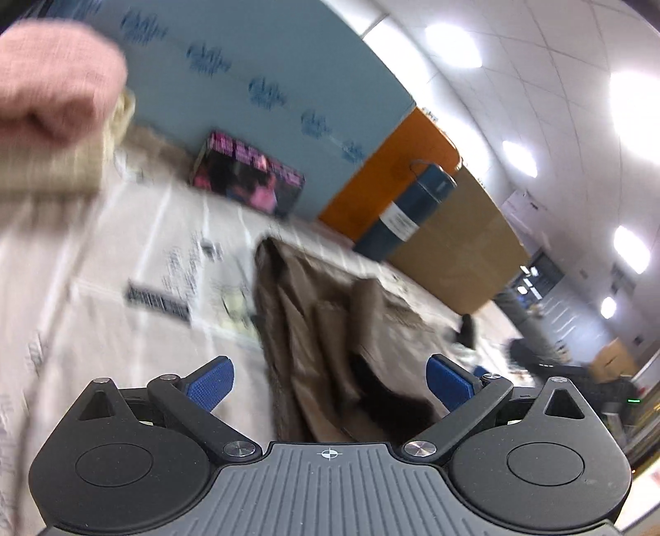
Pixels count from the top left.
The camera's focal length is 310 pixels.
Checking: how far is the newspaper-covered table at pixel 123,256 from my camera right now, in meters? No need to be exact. 0.18 m, roughly.
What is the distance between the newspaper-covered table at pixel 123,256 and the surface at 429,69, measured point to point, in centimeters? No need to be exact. They're about 476 cm apart.
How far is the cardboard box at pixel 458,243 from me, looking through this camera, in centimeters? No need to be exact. The camera is 68 cm from the cardboard box at pixel 458,243.
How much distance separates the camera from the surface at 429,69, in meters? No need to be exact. Roughly 3.51 m from the viewpoint.
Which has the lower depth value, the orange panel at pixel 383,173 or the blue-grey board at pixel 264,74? It's the blue-grey board.
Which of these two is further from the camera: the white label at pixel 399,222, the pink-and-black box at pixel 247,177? the white label
